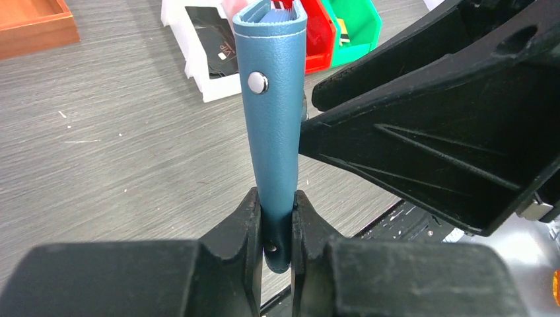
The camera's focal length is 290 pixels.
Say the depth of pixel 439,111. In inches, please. 3.7
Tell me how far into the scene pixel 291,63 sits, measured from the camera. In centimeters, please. 7.9
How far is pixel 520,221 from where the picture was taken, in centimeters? 67.8
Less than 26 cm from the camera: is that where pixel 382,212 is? No
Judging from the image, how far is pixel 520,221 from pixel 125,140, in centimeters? 85.5
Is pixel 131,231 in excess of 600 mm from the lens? No
